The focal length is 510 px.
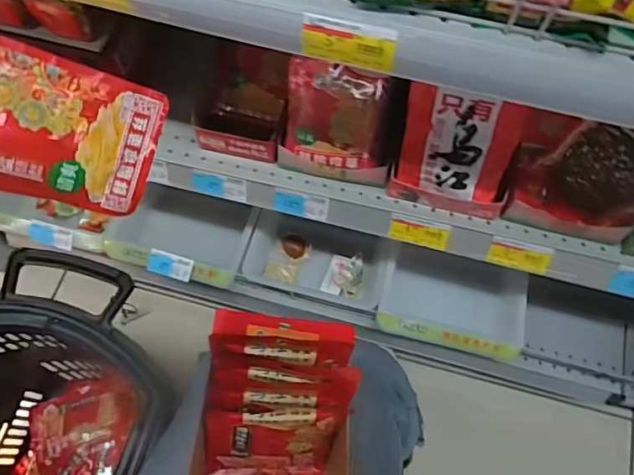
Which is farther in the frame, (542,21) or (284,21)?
(284,21)

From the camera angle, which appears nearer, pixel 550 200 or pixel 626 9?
pixel 626 9

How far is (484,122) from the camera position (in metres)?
0.593

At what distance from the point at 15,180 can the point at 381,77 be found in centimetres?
39.1

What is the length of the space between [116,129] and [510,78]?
35.0 centimetres

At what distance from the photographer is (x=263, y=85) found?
29.25 inches

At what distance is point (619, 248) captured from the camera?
2.177 feet

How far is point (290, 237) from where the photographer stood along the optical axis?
97.1 cm

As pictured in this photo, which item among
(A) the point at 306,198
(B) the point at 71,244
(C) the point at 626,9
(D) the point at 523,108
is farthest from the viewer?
(B) the point at 71,244

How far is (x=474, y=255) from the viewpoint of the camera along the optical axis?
0.707m

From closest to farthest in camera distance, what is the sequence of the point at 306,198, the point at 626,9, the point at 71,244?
the point at 626,9, the point at 306,198, the point at 71,244

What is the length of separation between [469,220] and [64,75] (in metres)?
0.509

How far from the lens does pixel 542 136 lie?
2.064ft

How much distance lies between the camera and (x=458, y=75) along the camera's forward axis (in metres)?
0.489

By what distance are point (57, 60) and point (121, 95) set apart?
4.8 cm

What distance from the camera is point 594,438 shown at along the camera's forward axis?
100.8 cm

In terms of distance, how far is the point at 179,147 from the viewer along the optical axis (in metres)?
0.737

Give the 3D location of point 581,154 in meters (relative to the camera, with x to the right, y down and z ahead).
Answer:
(0.320, -0.099, 0.620)

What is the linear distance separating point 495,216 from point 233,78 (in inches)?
16.52

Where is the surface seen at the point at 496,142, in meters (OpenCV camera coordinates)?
(0.211, -0.111, 0.604)

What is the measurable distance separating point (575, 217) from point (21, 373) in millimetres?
883

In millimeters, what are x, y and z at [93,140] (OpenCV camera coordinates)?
(-176, -76, 406)

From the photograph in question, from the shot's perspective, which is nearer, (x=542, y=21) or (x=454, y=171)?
(x=542, y=21)
